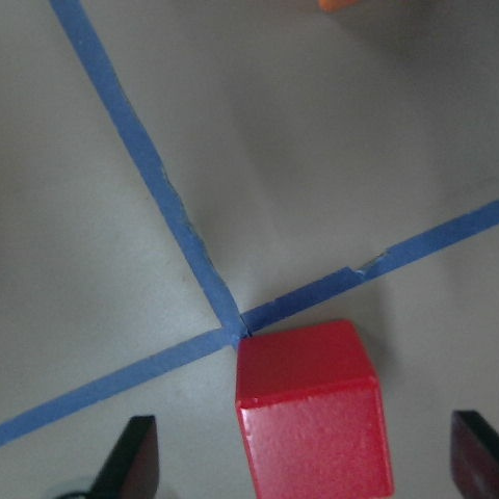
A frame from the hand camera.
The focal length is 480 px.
State the lateral offset of the red block located at (312, 420) with respect to the gripper tips. Answer: Approximately 0.4 cm right.
